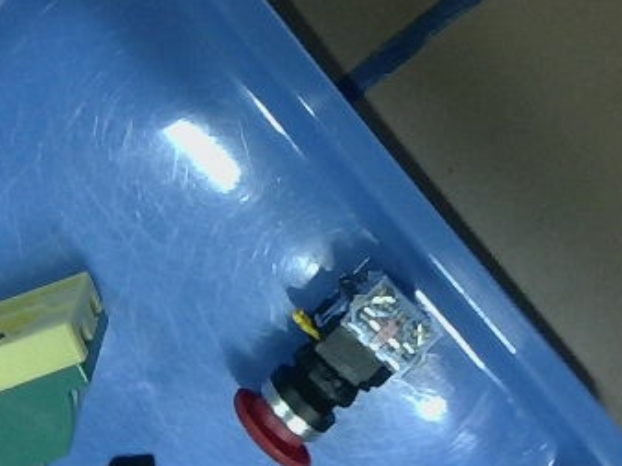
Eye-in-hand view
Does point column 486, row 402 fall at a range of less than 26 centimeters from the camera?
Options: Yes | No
No
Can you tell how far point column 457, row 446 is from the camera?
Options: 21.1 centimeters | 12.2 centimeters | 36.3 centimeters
36.3 centimeters
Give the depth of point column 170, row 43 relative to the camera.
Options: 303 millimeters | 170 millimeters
303 millimeters
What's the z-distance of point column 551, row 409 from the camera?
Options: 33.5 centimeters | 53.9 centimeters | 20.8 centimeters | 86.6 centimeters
33.5 centimeters
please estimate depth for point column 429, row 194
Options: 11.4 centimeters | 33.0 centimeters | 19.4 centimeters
33.0 centimeters
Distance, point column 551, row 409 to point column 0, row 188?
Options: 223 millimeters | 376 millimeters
223 millimeters
